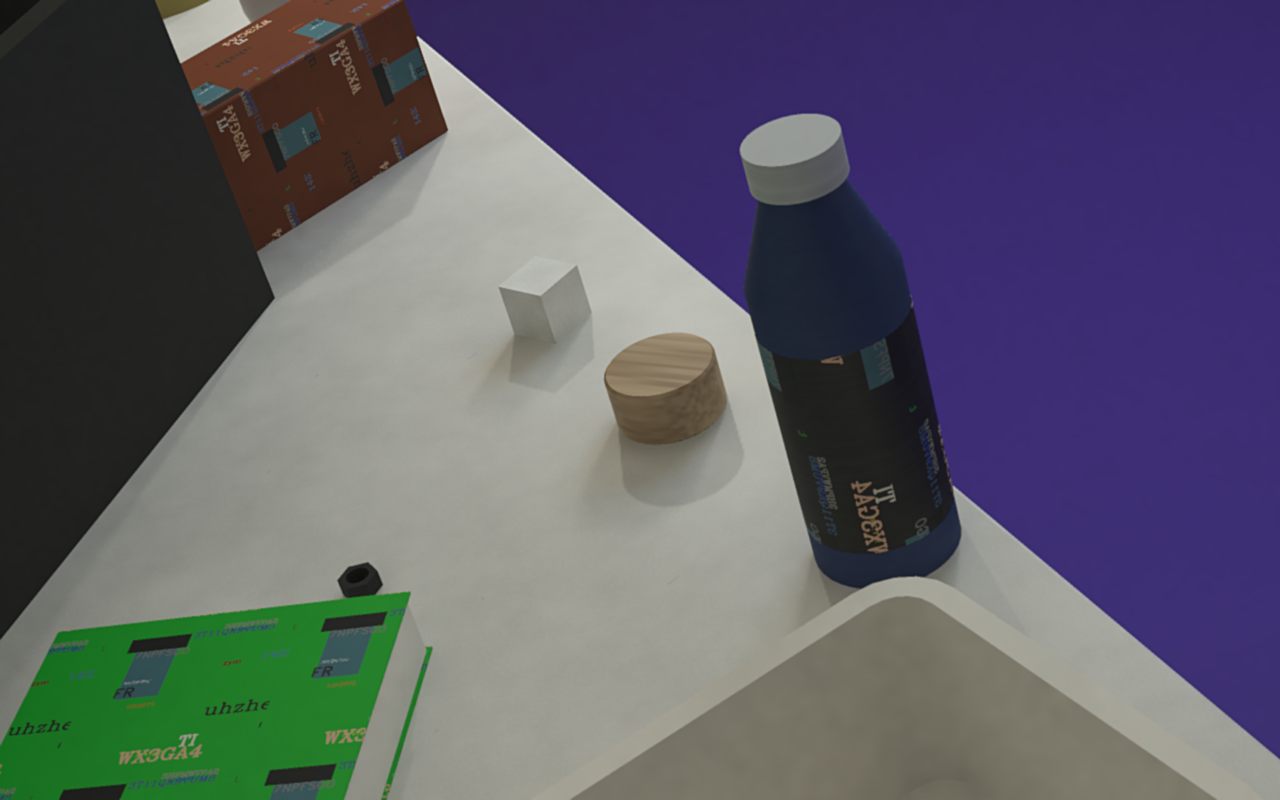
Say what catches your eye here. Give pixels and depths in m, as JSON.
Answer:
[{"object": "nut", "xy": [360, 581], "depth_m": 0.786}, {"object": "bottle", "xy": [844, 362], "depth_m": 0.664}]

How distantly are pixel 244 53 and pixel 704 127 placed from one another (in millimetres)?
1404

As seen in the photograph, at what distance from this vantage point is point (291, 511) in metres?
0.835

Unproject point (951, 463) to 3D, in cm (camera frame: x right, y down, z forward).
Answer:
(25.2, 5.1, 180.5)

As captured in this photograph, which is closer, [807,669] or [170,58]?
[807,669]

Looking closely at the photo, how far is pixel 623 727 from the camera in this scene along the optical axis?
0.690 metres

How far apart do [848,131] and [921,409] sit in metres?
1.655

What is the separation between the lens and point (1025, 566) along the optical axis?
0.704 metres

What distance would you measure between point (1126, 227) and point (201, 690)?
1.457 m

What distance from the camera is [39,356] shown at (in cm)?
83.4

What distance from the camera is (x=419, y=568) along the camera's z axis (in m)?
0.785

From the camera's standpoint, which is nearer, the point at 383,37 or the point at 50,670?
the point at 50,670

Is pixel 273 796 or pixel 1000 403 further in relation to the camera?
pixel 1000 403

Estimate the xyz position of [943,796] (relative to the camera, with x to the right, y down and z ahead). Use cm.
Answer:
(8.5, 11.1, 62.7)

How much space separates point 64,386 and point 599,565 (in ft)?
0.756

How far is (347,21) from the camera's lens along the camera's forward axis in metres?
1.027

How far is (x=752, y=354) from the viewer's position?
844 millimetres

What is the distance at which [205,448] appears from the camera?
0.888 metres
